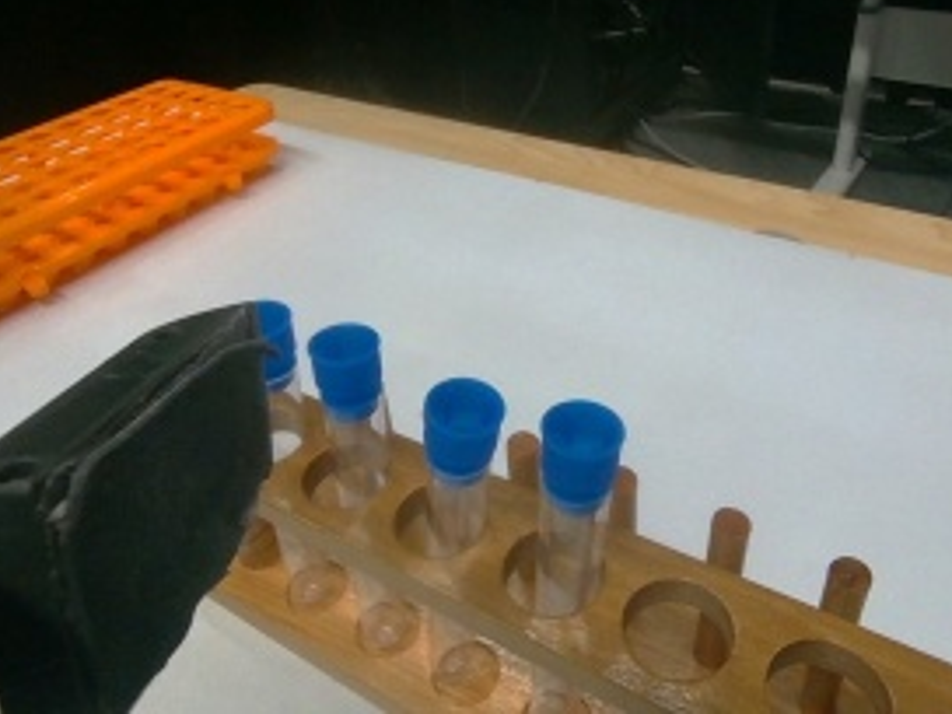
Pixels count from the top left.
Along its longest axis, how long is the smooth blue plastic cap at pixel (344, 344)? A ruler laid along the smooth blue plastic cap at pixel (344, 344) would read about 2.2 cm.
